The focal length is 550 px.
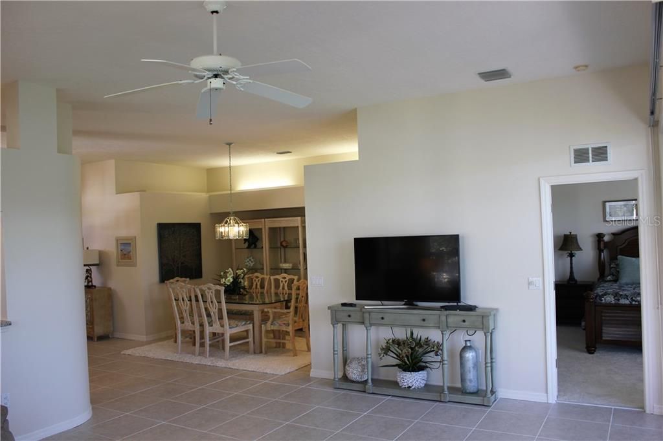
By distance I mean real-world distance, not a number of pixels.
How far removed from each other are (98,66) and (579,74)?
3.99 metres

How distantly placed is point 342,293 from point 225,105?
2331 millimetres

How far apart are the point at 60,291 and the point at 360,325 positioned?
2.91 metres

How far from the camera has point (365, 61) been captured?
4.30 metres

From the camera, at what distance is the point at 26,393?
443cm

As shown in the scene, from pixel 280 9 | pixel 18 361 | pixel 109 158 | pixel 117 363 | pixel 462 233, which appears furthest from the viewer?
pixel 109 158

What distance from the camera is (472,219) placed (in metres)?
5.35

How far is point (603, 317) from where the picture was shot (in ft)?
22.1

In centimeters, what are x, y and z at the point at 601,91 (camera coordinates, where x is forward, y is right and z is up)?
(479, 233, 112)

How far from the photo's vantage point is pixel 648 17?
3.52 meters

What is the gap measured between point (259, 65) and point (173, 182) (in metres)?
7.29

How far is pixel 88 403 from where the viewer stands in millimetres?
5066

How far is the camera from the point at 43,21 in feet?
10.8

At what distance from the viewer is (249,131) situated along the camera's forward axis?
6.98 meters

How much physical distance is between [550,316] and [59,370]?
4.32 m

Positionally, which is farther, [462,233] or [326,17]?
[462,233]

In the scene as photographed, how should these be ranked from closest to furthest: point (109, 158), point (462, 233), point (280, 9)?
1. point (280, 9)
2. point (462, 233)
3. point (109, 158)

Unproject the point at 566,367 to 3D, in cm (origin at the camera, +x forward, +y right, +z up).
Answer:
(618, 262, -164)

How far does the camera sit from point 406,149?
223 inches

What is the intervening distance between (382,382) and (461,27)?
11.5 feet

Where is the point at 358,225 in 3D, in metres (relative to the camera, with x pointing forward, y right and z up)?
(5.93, 0.29, -0.06)

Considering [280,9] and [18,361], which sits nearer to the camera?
[280,9]
